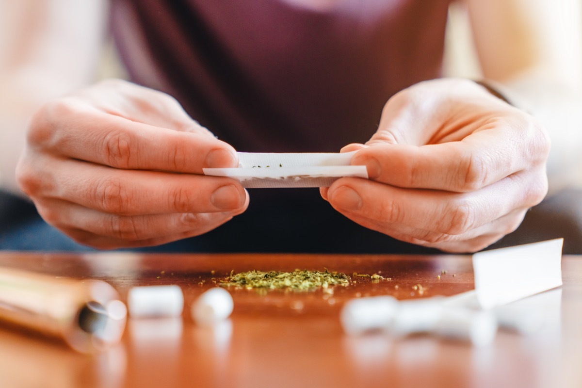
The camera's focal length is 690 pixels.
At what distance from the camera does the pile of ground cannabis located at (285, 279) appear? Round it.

approx. 0.30 m

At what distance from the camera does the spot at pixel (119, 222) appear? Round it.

approx. 0.34 m

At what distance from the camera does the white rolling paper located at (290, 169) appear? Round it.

approx. 0.28 m

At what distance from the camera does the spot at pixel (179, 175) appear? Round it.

approx. 0.31 m

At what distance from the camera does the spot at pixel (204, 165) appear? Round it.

approx. 0.30 m

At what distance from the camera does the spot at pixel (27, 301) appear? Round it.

approx. 0.22 m

